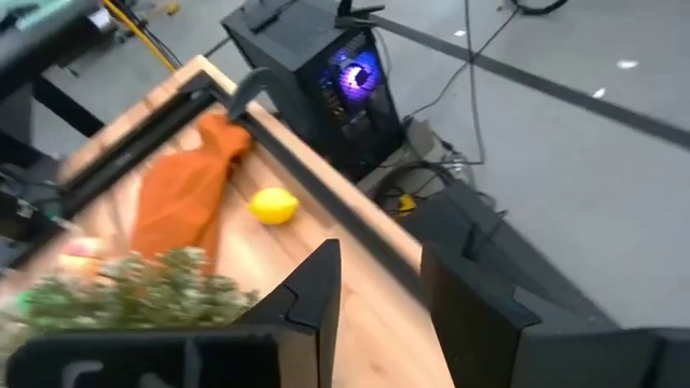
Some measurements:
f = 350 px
In the depth comparison of pixel column 501, row 138 and pixel column 128, row 84, the closer one is pixel column 501, row 138.
In the depth comparison of pixel column 522, row 283 and pixel column 606, row 125, the closer one is pixel column 522, row 283.
Looking through the camera, pixel column 606, row 169 is about 3.9 ft away.
Along the camera's viewing axis, pixel column 246, row 50 is 3.8 ft out.
The straight-line distance between pixel column 522, row 283 and pixel column 606, row 125 is 3.3 ft.
